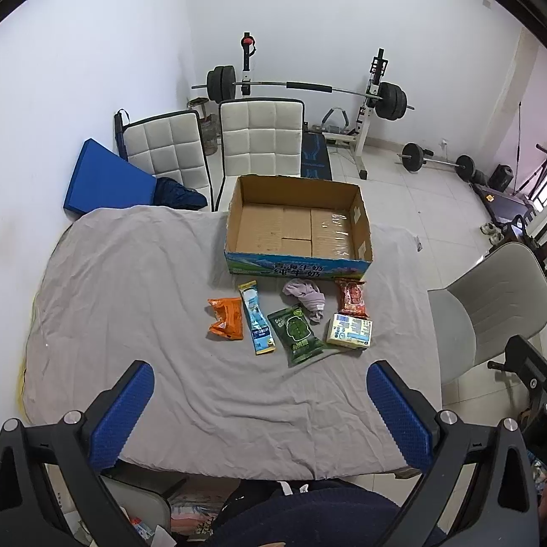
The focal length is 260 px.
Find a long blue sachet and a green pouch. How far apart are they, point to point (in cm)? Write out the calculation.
Long blue sachet: pixel (256, 323), depth ≈ 49.5 cm
Green pouch: pixel (296, 334), depth ≈ 48.7 cm
Difference across the image ≈ 8.0 cm
Depth difference = 49.5 − 48.7 = 0.8 cm
Straight-line distance = √(difference across the image² + depth difference²) = √(8.0² + 0.8²) = 8.0 cm
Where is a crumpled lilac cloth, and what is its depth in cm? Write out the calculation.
Location: (306, 297)
Opposite edges: (291, 279), (323, 313)
Size in the image = √((323 − 291)² + (313 − 279)²) = 47 px
Real size ≈ 9.5 cm
Distance from the camera = focal length × real size / size in the image = 260 × 9.5 / 47 = 52.6 cm
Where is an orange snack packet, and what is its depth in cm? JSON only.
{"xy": [224, 323], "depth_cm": 48.3}
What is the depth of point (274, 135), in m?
1.002
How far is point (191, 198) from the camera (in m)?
1.040
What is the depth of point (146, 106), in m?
1.092
